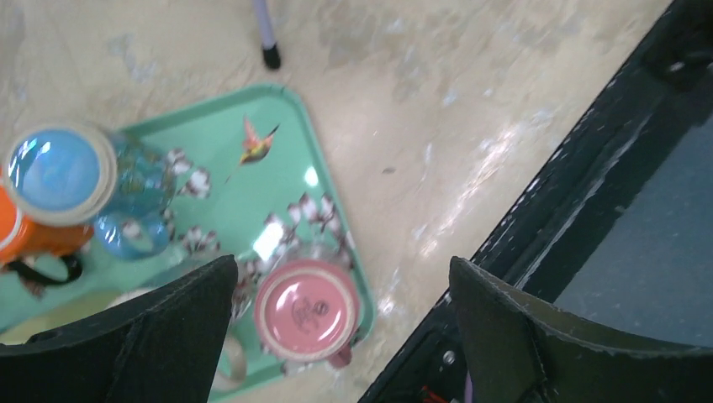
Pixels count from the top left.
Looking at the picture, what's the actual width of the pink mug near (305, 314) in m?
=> about 0.083 m
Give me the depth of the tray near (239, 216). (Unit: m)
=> about 0.394 m
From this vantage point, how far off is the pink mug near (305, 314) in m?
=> about 0.290 m
